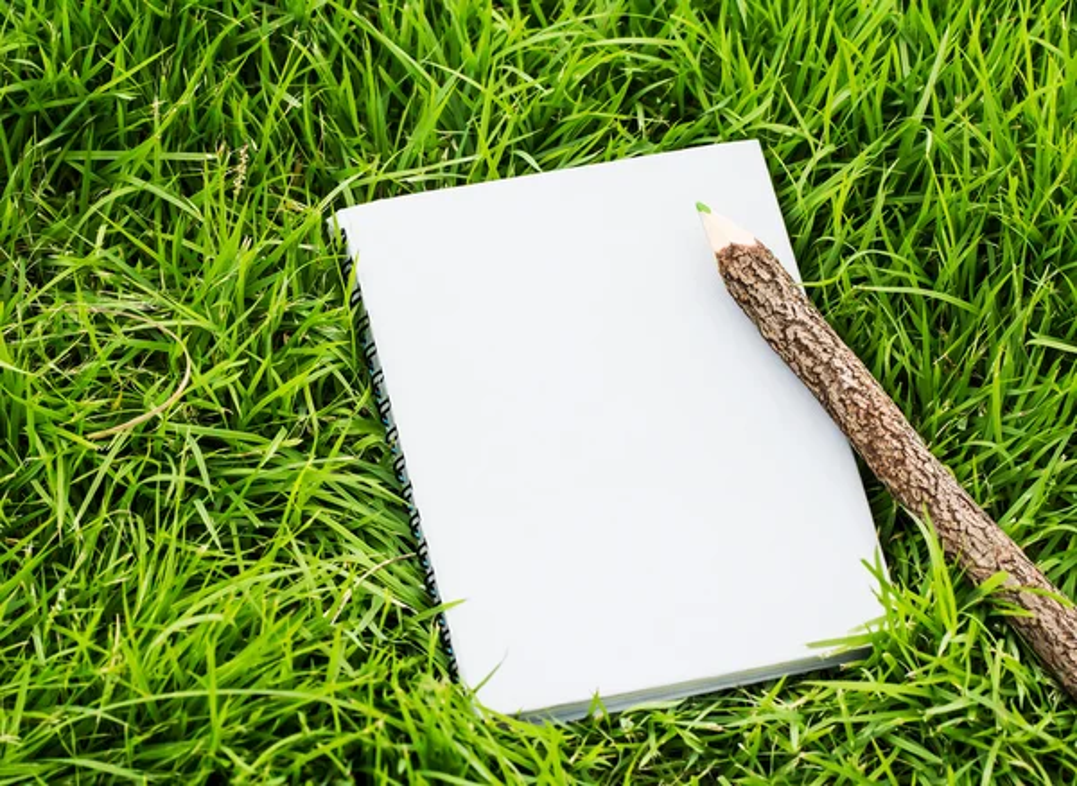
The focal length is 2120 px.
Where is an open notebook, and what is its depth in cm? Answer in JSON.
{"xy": [611, 438], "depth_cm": 75.3}
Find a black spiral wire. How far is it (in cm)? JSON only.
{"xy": [399, 460], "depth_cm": 74.6}
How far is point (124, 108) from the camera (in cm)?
77.8
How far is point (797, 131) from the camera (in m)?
0.799
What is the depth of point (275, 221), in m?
0.777
